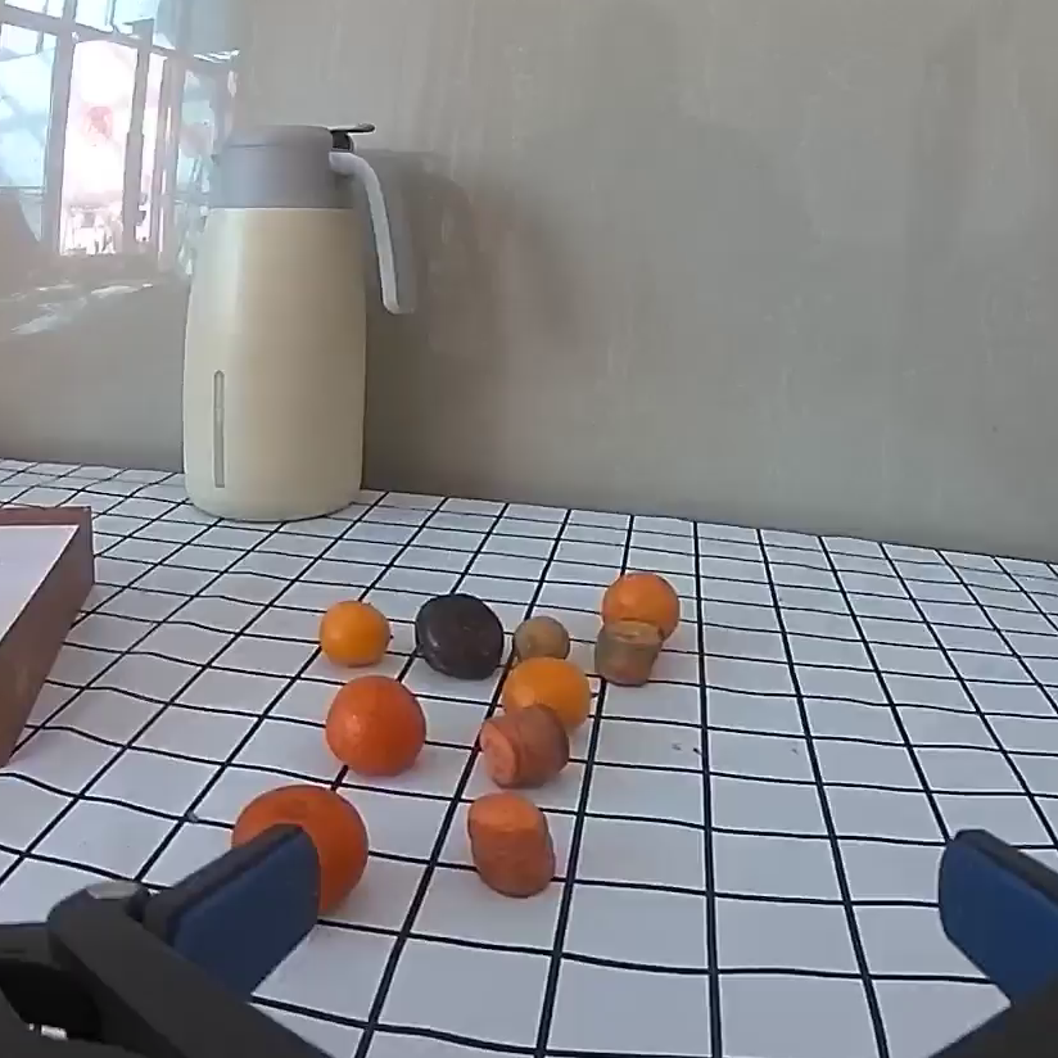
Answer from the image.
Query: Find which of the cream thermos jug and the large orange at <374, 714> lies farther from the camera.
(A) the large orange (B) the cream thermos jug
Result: (B) the cream thermos jug
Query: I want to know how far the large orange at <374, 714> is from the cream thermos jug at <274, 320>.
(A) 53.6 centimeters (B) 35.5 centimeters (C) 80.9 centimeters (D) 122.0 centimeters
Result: (B) 35.5 centimeters
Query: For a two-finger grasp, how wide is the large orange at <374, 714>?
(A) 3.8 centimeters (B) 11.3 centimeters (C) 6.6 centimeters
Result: (A) 3.8 centimeters
